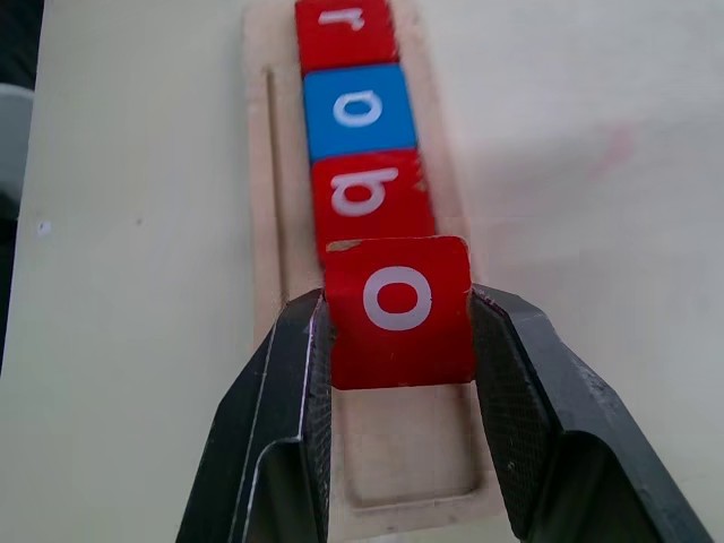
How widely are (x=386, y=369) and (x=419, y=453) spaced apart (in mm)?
23

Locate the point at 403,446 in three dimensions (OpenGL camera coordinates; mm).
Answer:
(11, -41, -104)

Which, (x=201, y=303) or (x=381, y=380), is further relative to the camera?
(x=201, y=303)

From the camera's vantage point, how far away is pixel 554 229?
0.391ft

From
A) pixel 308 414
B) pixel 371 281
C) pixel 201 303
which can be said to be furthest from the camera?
pixel 201 303

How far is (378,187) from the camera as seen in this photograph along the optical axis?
0.122m

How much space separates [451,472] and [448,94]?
0.105 m

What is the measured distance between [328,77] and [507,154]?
5.8 cm

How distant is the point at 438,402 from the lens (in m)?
0.107

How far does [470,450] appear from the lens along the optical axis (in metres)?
0.102

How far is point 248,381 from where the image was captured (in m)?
0.067

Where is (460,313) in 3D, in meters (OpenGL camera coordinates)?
(0.022, -0.009, -0.095)

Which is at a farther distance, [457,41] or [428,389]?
[457,41]

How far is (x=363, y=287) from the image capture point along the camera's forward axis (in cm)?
9.7

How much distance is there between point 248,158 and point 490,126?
0.073 meters

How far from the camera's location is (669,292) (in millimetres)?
111

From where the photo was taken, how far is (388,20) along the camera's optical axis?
5.62 inches

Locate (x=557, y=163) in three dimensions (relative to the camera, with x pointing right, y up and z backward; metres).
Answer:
(0.057, 0.030, -0.125)

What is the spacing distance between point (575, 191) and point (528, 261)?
25 mm

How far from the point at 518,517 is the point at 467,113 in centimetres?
10.6

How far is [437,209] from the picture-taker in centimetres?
12.1

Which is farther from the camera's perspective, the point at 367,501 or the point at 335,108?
the point at 335,108

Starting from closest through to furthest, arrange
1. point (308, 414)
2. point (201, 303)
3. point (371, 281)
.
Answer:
1. point (308, 414)
2. point (371, 281)
3. point (201, 303)
